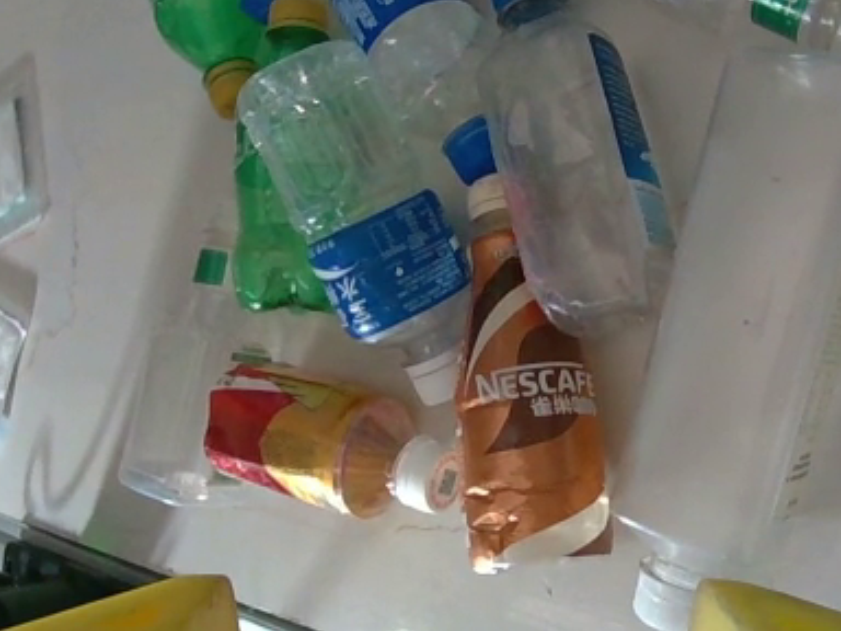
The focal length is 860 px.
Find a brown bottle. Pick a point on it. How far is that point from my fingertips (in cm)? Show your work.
Where the fingertips would meet: pixel (463, 619), depth ≈ 9.4 cm
Brown bottle: pixel (531, 430), depth ≈ 32.5 cm
Forward = object depth − fingertip depth = 32.5 − 9.4 = 23.1 cm
Right of the fingertips ≈ 2.9 cm
Down from the fingertips ≈ 1.1 cm
Straight-line distance = √(forward² + right² + down²) = √(23.1² + 2.9² + 1.1²) = 23.3 cm
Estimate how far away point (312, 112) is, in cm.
36.3
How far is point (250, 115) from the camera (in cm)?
36.9
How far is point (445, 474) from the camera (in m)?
0.378
